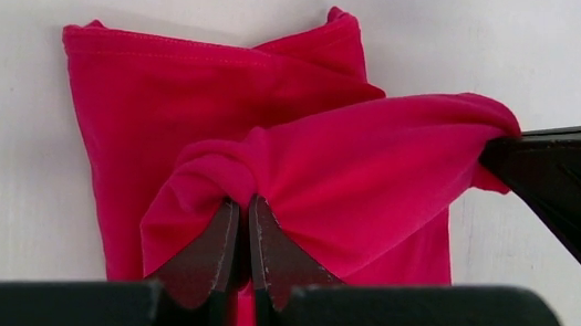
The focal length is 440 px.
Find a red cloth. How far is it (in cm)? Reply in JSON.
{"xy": [192, 124], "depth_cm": 22.5}
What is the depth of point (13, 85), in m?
0.218
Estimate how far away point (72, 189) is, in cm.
22.6
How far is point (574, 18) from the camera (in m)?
0.337
